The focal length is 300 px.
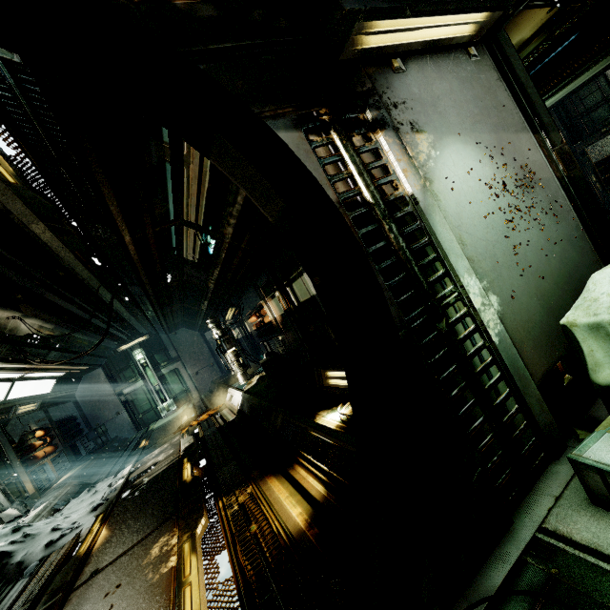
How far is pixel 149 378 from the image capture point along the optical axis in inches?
663

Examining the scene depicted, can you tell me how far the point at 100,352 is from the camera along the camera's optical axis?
15125 millimetres

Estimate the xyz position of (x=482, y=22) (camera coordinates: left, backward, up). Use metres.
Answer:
(-1.54, -2.64, 2.44)

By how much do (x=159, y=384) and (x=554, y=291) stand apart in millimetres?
18045

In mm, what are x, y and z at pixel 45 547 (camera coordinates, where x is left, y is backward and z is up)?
(4740, -5566, -4427)

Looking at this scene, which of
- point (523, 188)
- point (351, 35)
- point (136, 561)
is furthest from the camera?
point (136, 561)

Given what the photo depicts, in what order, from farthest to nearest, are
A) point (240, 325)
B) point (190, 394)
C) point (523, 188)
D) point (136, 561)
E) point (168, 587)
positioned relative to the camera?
point (190, 394) → point (240, 325) → point (136, 561) → point (168, 587) → point (523, 188)

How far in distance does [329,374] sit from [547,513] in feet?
9.50

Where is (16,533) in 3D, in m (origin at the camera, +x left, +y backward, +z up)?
(5.84, -6.18, -4.63)

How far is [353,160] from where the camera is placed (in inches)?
78.4

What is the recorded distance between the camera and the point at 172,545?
365cm

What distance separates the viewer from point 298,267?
6.40 metres

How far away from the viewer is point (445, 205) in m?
2.23

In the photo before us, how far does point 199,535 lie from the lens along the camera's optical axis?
360cm

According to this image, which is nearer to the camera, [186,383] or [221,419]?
[221,419]

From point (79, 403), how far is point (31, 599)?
46.3 ft

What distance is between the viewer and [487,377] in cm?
205

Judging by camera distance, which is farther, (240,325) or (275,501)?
(240,325)

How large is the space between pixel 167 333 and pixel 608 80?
20581 millimetres

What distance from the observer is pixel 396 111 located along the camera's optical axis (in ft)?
7.32

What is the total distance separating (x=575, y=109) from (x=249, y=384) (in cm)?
1405

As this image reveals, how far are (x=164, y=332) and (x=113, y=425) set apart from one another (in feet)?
17.9

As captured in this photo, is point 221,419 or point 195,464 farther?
point 221,419
